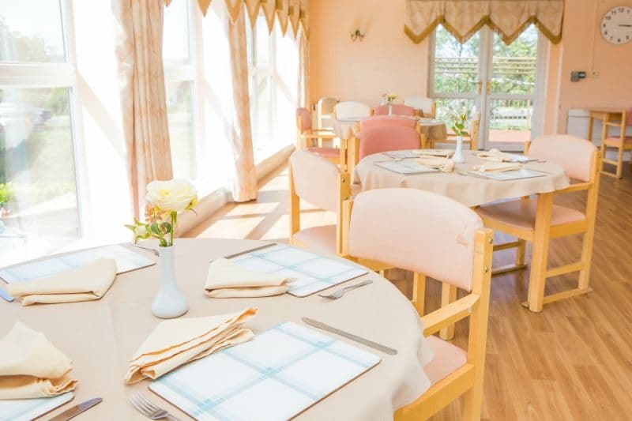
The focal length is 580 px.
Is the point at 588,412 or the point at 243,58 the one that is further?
the point at 243,58

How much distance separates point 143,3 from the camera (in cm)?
322

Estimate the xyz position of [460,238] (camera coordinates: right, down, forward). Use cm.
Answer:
(38, 7, 153)

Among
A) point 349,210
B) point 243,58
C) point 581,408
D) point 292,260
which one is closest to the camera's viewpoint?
point 292,260

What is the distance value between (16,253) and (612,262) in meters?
3.59

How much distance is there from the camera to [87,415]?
843 millimetres

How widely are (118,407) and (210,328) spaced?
233 millimetres

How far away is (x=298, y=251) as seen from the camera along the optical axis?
5.26 feet

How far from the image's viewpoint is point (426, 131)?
18.5 ft

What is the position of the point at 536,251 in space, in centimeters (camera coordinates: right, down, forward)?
(114, 21, 299)

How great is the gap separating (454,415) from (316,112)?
6944mm

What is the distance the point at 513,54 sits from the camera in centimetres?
884

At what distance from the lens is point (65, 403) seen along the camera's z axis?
87cm

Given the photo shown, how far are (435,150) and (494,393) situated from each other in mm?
1724

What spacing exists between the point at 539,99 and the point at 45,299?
8.82 metres

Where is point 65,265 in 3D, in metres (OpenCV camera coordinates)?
(-0.64, 0.14, 1.48)

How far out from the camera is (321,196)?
2465mm

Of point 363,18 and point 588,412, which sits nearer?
point 588,412

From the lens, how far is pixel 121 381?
94 centimetres

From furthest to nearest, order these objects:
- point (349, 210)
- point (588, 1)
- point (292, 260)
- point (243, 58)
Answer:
point (588, 1), point (243, 58), point (349, 210), point (292, 260)

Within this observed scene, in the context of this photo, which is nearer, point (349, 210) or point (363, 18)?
point (349, 210)

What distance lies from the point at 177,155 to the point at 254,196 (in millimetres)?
981

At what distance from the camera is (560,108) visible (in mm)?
8258
